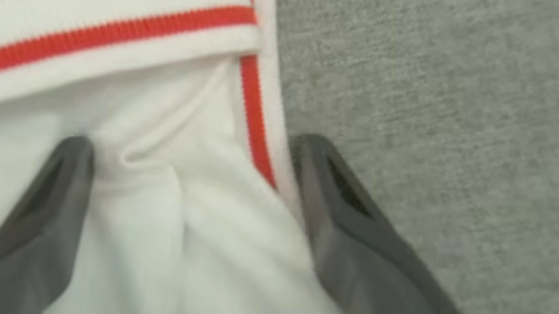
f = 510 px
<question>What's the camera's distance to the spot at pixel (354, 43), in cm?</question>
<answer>10.0 cm</answer>
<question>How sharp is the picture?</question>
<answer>Rather soft and blurry.</answer>
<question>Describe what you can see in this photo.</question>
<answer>A piece of white fabric with red stripes along its edging lies on a grey woven surface. Two dark gripper fingers reach in from the lower left and lower right, and the white fabric between them is creased.</answer>
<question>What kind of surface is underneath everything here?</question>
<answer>It is a grey surface with a woven, fabric-like texture.</answer>
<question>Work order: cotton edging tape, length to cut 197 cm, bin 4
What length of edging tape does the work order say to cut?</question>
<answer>197 cm</answer>
